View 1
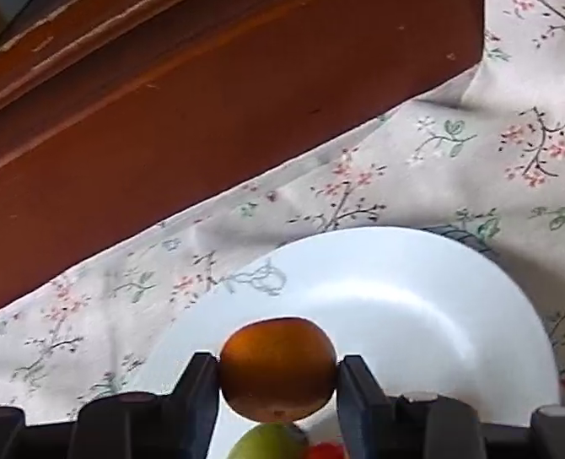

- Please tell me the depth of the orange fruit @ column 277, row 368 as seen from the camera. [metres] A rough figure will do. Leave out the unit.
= 0.14
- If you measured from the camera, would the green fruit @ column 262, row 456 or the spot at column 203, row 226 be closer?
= green fruit @ column 262, row 456
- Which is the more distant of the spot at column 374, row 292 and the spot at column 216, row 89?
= spot at column 216, row 89
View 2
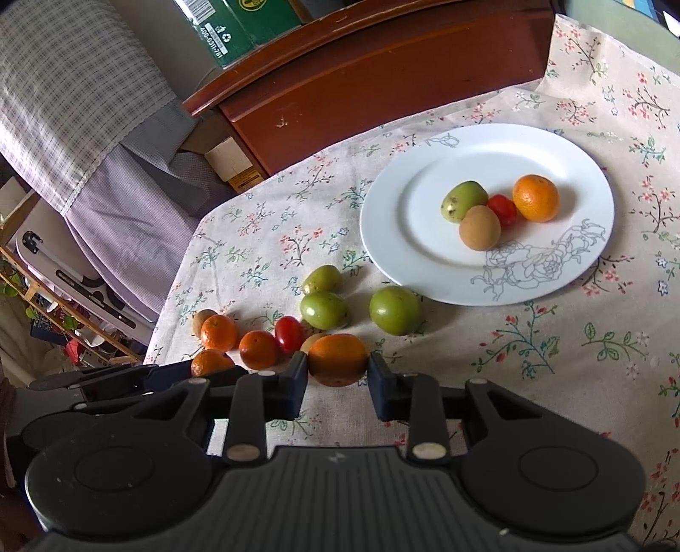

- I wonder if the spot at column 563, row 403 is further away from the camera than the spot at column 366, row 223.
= no
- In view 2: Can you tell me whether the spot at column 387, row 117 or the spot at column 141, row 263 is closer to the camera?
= spot at column 387, row 117
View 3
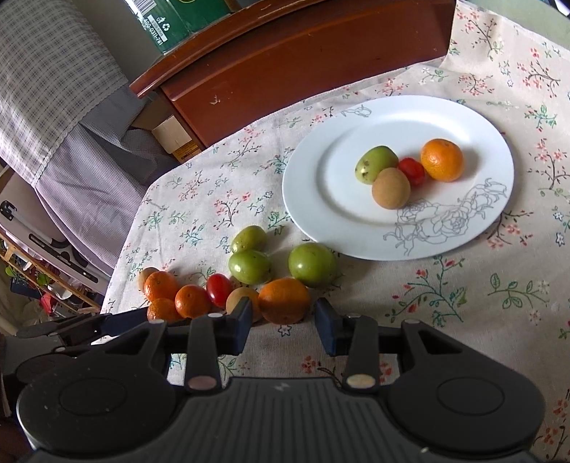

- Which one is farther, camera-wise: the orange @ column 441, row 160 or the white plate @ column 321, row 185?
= white plate
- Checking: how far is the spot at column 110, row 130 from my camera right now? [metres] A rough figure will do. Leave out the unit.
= 0.45
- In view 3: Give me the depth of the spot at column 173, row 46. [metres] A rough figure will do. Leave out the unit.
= 0.27
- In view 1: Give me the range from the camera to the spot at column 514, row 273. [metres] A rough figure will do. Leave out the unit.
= 0.27
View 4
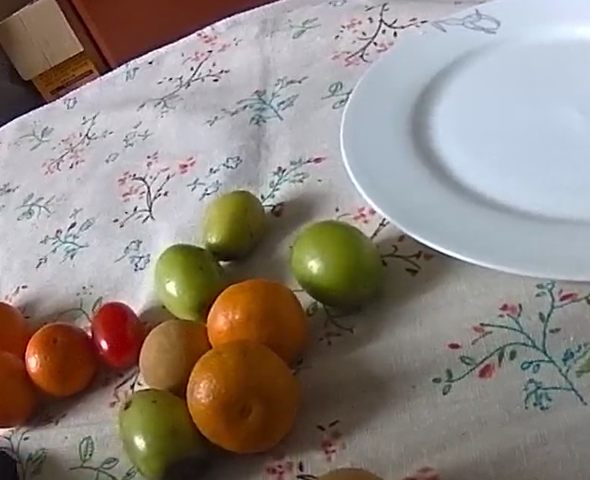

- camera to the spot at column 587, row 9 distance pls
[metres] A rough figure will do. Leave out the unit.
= 0.30
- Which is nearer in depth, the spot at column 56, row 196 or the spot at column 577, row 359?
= spot at column 577, row 359
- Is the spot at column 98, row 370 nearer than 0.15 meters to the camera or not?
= no
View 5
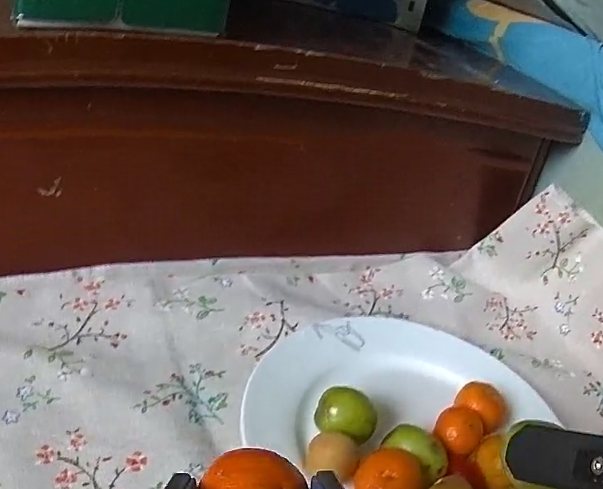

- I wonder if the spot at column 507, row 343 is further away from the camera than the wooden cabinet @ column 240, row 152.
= yes
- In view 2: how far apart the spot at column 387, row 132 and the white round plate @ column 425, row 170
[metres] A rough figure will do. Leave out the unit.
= 0.10
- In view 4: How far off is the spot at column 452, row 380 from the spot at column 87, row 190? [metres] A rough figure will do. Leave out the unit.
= 0.25
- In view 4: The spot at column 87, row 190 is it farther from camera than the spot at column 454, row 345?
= yes
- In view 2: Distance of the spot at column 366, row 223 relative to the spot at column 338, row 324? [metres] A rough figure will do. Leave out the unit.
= 0.09
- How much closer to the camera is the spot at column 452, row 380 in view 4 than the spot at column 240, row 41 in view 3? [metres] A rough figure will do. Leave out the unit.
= 0.08
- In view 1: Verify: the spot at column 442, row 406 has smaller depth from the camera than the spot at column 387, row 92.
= yes
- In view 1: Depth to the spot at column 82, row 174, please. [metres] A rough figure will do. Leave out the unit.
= 0.37
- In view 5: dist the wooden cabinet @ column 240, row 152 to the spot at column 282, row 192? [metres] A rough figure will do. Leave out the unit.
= 0.05
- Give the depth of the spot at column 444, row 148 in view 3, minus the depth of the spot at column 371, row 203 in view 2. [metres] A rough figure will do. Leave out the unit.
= -0.10
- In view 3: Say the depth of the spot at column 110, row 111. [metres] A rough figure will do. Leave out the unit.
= 0.46
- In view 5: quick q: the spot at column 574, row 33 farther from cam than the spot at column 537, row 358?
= yes
